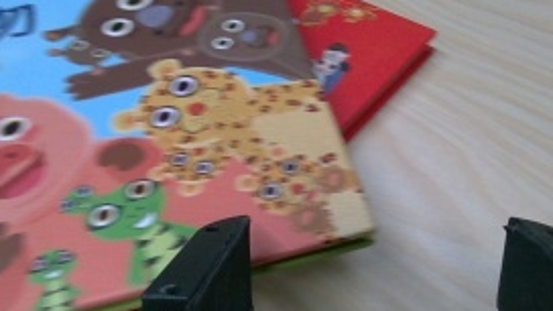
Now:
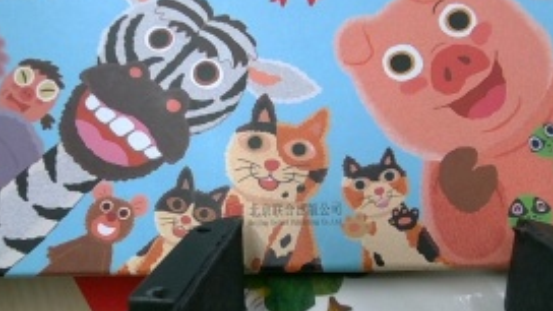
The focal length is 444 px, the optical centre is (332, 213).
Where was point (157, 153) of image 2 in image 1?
out of view
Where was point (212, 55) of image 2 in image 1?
out of view
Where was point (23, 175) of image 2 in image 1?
out of view
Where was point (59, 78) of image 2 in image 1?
out of view
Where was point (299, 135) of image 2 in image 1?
out of view
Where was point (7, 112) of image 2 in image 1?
out of view
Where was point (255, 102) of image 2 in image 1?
out of view
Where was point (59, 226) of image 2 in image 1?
out of view
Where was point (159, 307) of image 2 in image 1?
on the gripper
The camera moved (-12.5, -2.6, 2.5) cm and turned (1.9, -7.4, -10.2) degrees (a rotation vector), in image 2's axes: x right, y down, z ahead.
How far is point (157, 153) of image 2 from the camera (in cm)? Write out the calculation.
Same point in image 1: out of view, so can't triangulate
Depth ≈ 9.3 cm
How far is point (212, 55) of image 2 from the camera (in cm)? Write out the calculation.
Same point in image 1: out of view, so can't triangulate
Depth ≈ 9.5 cm
